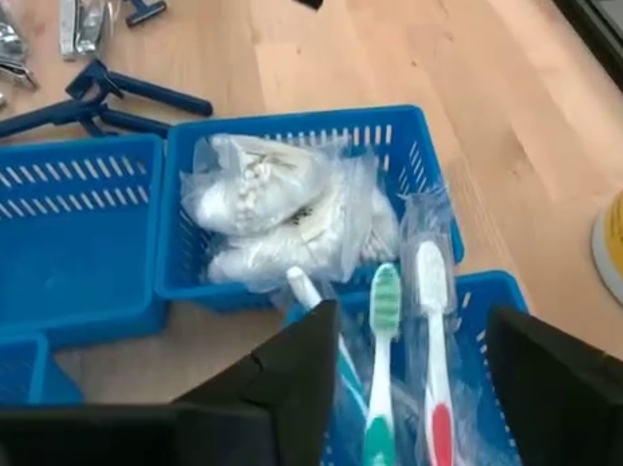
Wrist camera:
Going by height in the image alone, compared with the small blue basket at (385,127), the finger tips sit lower.
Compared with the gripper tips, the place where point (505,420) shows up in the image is lower.
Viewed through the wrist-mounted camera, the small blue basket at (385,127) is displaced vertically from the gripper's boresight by 2.7 cm up.
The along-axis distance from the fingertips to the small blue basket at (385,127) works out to 18.1 cm.
